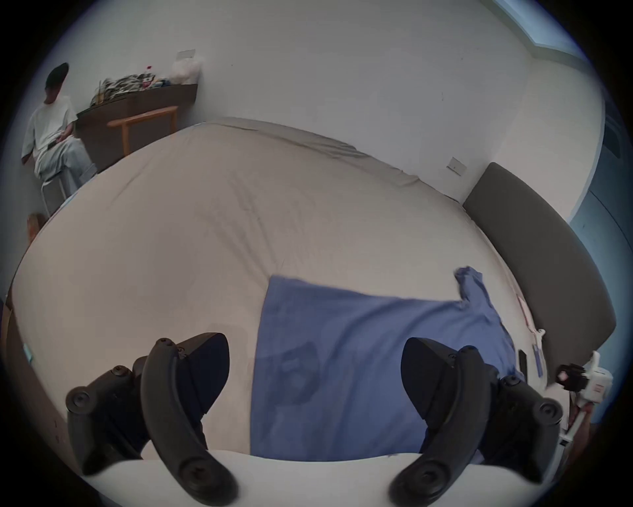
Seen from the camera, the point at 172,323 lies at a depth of 0.18 meters.
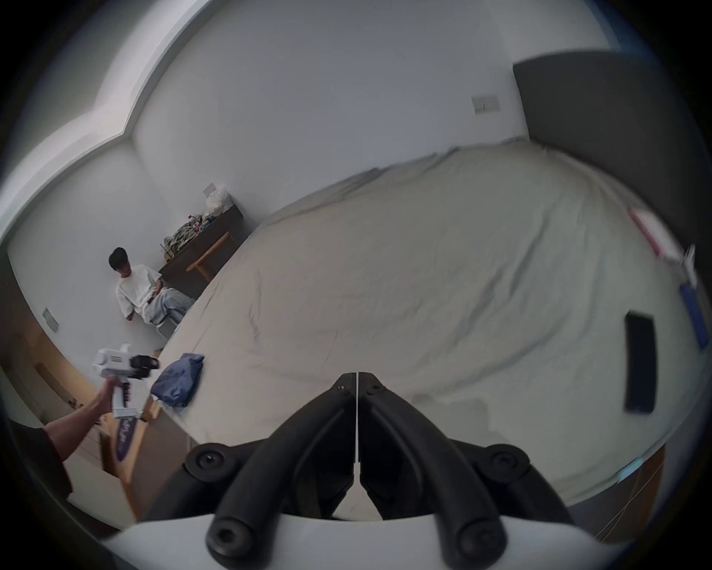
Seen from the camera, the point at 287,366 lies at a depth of 0.38 meters.
